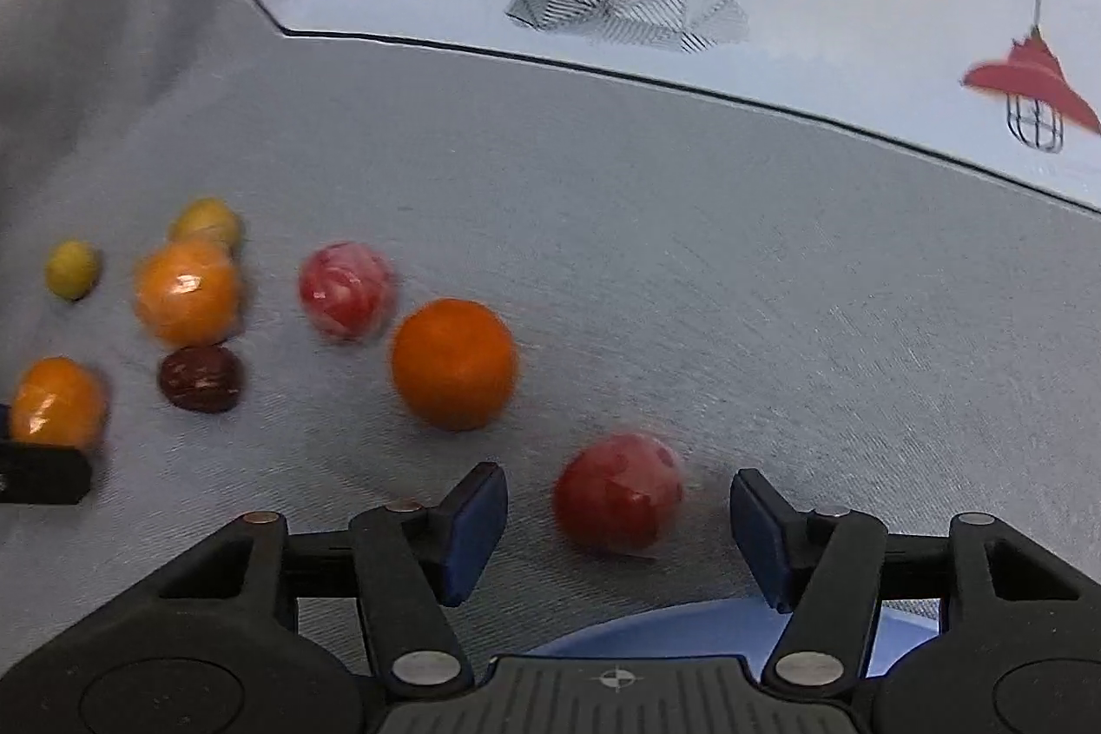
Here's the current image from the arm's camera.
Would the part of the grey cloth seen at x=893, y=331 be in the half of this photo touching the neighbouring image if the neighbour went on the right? yes
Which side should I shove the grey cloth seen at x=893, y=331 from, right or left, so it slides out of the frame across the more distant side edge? right
